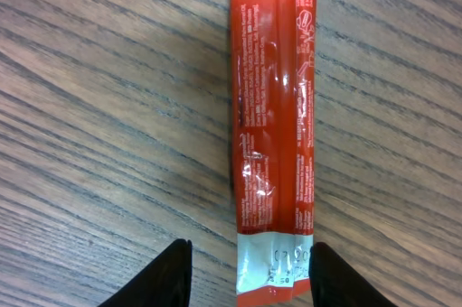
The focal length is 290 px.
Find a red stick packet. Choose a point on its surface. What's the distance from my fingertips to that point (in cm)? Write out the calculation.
Where the fingertips would meet: pixel (252, 256), depth ~ 9.5 cm
Red stick packet: pixel (272, 10), depth ~ 9.6 cm
Ahead = object depth - fingertip depth = 9.6 - 9.5 = 0.1 cm
Right of the fingertips ~ 0.7 cm
Down from the fingertips ~ -8.1 cm
Straight-line distance = sqrt(ahead**2 + right**2 + down**2) = sqrt(0.1**2 + 0.7**2 + (-8.1)**2) = 8.1 cm
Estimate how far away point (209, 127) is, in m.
0.111
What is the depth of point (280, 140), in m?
0.105
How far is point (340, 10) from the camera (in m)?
0.107
